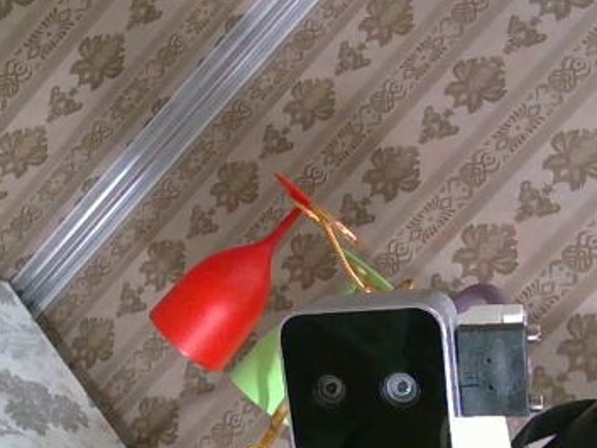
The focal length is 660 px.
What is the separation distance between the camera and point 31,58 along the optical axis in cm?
68.2

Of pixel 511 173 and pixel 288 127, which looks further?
pixel 288 127

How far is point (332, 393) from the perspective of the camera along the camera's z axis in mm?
160

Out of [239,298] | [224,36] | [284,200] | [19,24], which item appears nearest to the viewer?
[239,298]

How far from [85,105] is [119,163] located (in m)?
0.107

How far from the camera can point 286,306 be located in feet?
2.493

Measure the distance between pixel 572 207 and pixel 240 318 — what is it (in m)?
0.367

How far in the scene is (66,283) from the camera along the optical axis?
2.870 ft

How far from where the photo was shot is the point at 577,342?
0.645 m

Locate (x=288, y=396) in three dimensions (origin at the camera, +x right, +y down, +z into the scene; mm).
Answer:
(-3, 44, 164)

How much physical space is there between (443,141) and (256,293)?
0.310 m

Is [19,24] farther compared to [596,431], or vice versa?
[19,24]

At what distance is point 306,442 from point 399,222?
59.3 cm

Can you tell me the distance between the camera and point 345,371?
0.159 metres

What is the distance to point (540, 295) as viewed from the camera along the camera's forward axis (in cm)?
67.1

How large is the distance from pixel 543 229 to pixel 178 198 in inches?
17.40

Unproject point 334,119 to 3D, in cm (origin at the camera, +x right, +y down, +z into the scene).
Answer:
(4.2, -12.4, 80.8)

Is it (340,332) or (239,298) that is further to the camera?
(239,298)

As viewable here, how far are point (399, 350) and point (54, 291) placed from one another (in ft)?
2.631

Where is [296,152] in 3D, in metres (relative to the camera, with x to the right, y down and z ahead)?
(-0.002, -0.084, 0.813)

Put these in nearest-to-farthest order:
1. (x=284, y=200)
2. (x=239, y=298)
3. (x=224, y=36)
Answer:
(x=239, y=298) → (x=284, y=200) → (x=224, y=36)

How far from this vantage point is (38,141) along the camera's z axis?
0.753 m

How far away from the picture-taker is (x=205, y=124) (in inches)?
34.17
